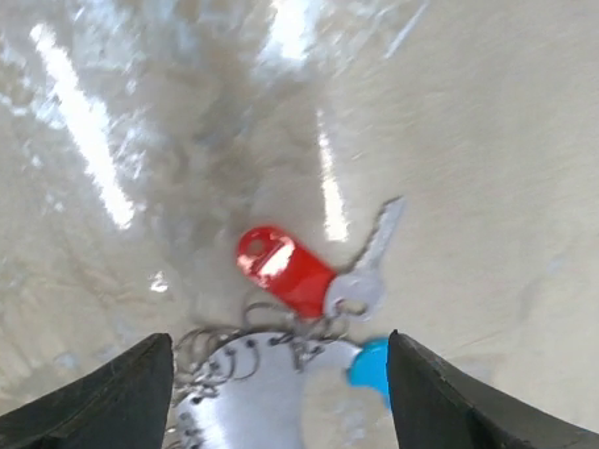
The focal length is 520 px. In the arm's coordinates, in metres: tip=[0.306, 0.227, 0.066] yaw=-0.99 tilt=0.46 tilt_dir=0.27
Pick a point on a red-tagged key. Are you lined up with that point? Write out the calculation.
Red-tagged key: at (274, 258)
Spot straight below the gripper: (258, 267)
Offset right in the image: about 0.006 m
Offset up in the image: about 0.003 m
Image right, in the arm's axes = (cos(yaw), sin(yaw)) = (cos(-0.99), sin(-0.99)) = (0.549, -0.836)
Image up, in the arm's axes = (-sin(yaw), cos(yaw)) = (0.836, 0.549)
Move = offset right * image right + offset up * image up = 0.006 * (0.549, -0.836) + 0.003 * (0.836, 0.549) = (0.006, -0.003) m
Goal = tip + move = (0.306, 0.227) + (0.006, -0.003) = (0.312, 0.224) m
Length of the move = sqrt(0.006^2 + (-0.003)^2) = 0.007 m
Lined up (within 0.02 m)? 0.007 < 0.02, so yes
